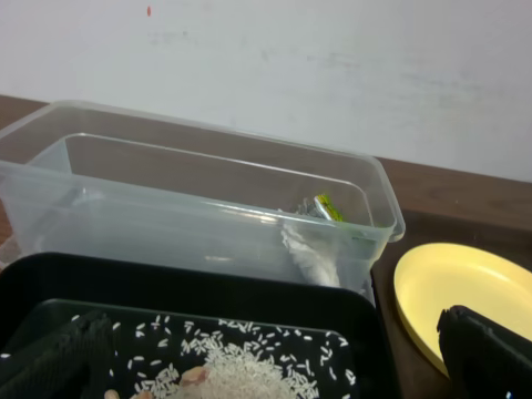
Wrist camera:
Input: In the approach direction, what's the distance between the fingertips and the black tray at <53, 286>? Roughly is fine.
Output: 14 cm.
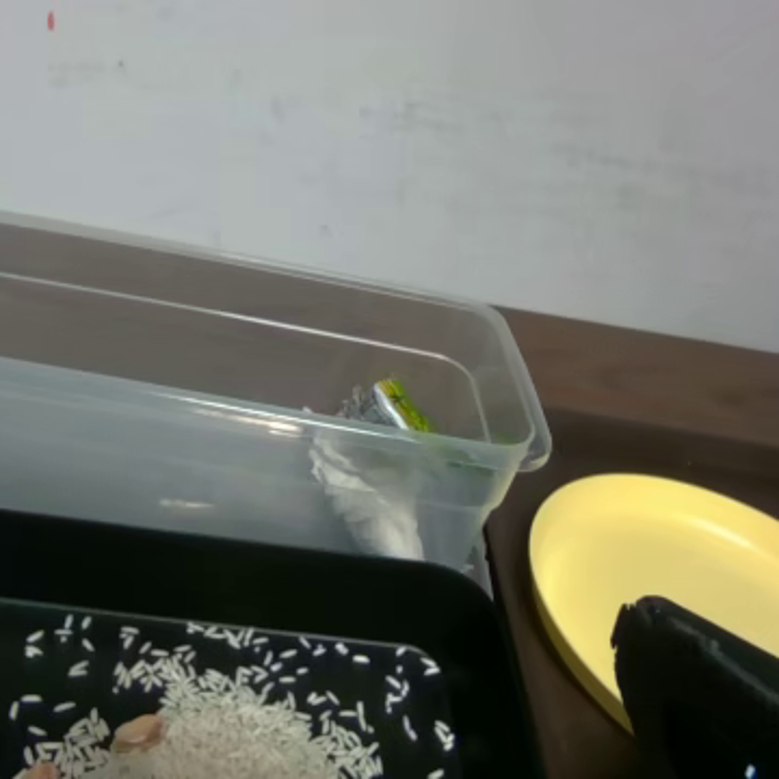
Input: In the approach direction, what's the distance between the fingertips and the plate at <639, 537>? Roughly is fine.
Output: 23 cm.
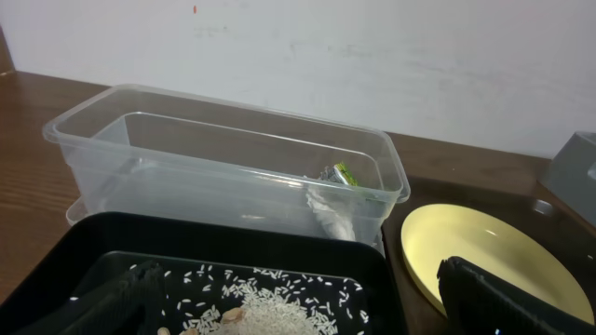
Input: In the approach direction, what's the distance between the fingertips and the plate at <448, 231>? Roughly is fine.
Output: 23 cm.
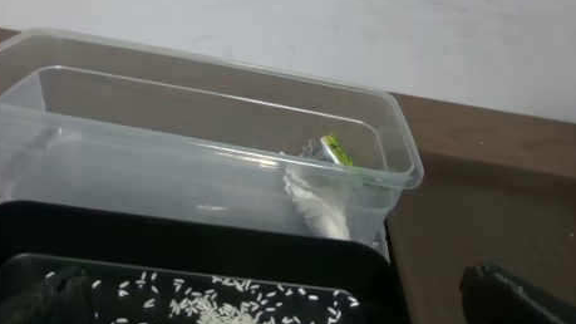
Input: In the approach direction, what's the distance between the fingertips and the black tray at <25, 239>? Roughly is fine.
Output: 14 cm.
